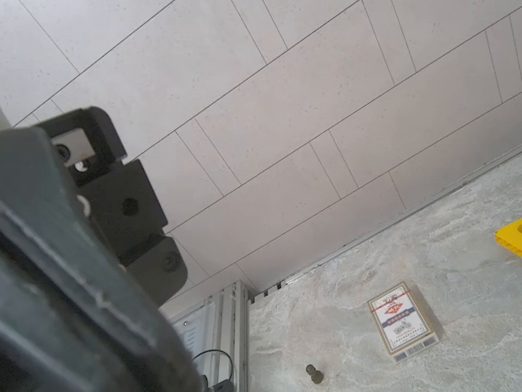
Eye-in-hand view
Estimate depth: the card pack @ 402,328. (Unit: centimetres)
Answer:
~42.8 cm
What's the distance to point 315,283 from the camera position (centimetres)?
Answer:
~60.8 cm
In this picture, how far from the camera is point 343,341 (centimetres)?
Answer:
~48.9 cm
